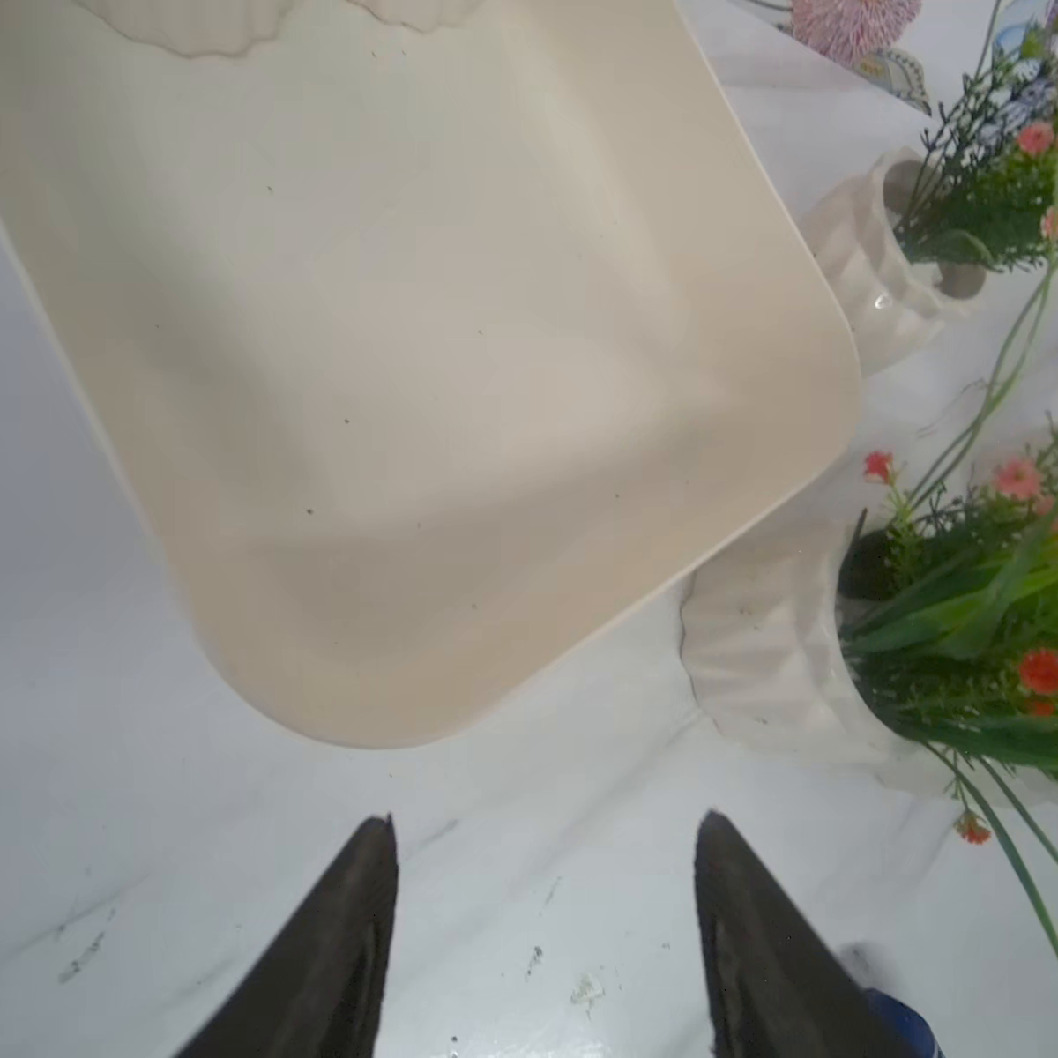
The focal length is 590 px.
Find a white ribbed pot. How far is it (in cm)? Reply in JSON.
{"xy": [901, 299], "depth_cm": 27.5}
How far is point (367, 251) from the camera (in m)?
0.249
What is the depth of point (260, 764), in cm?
19.7
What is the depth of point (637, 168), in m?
0.281
